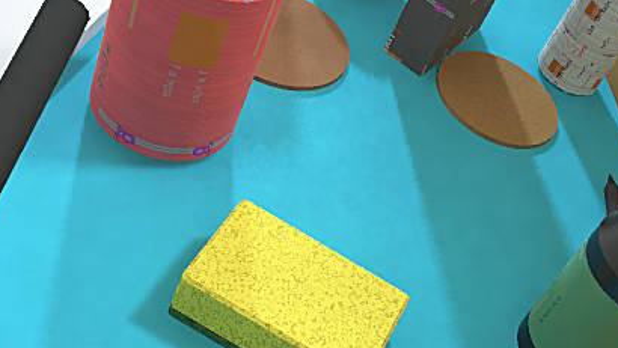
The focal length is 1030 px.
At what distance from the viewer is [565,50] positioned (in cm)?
76.5

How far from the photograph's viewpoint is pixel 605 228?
0.54 meters

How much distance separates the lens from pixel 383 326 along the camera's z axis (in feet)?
1.74

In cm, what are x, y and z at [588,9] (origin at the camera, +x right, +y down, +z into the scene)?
(20.5, -12.1, 74.0)

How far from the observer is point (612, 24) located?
735mm

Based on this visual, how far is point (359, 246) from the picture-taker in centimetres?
61.0

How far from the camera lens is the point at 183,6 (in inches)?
20.51

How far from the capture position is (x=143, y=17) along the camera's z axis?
1.758 ft

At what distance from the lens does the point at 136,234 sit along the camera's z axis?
1.850 feet

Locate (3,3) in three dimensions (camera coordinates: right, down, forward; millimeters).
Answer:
(-186, -104, 648)

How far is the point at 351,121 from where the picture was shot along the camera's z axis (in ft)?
2.24

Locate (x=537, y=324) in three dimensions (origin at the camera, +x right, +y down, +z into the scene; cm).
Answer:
(13.1, 8.7, 57.8)
